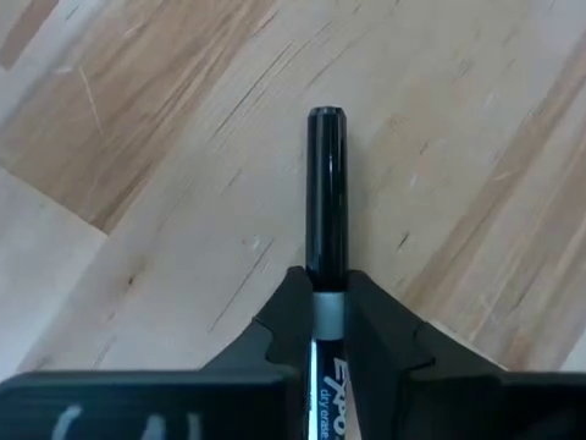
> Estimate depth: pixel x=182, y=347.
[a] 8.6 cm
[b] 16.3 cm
a
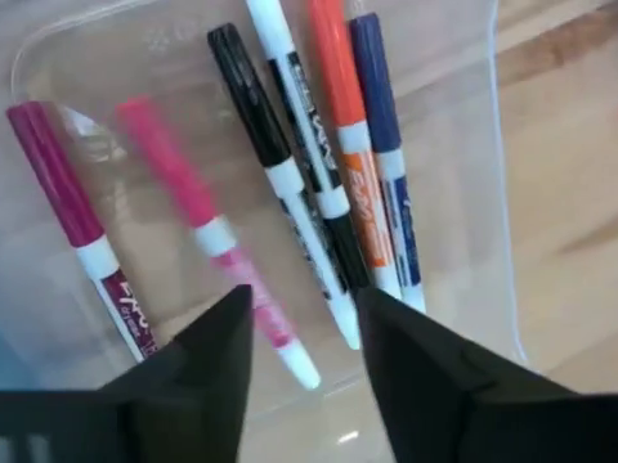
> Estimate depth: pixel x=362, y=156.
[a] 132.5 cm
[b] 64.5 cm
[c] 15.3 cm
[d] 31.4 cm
c
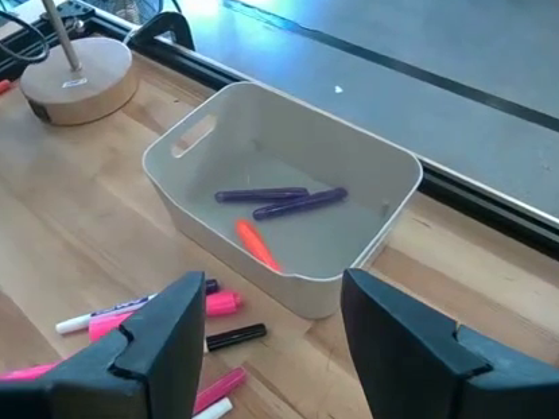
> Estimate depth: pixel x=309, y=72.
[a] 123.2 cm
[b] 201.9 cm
b
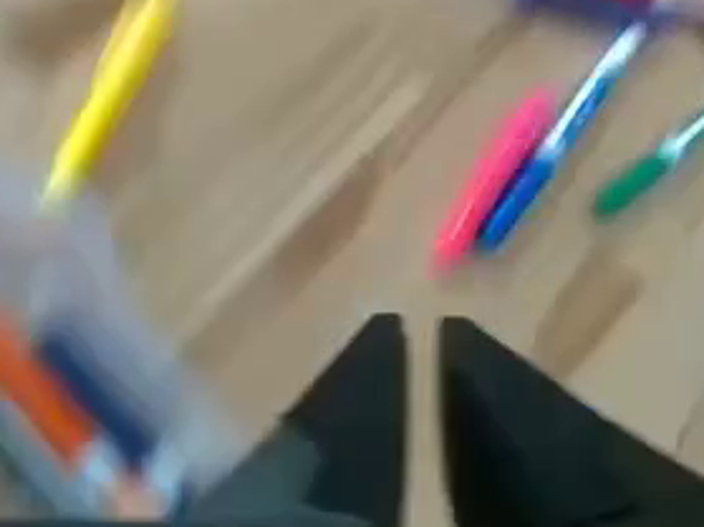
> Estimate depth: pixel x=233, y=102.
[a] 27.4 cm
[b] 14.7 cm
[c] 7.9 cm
a
